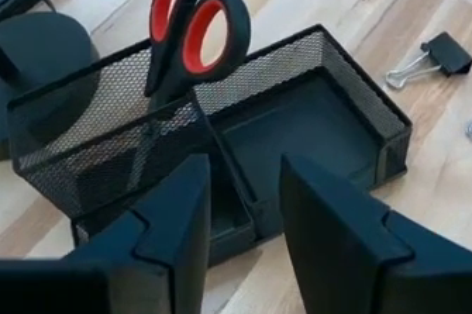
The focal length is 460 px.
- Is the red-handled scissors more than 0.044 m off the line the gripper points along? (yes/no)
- No.
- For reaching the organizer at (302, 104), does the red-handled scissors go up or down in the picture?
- Down.
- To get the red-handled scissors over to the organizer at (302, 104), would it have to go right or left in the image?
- Right.
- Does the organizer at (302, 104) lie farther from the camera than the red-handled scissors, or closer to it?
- Farther.
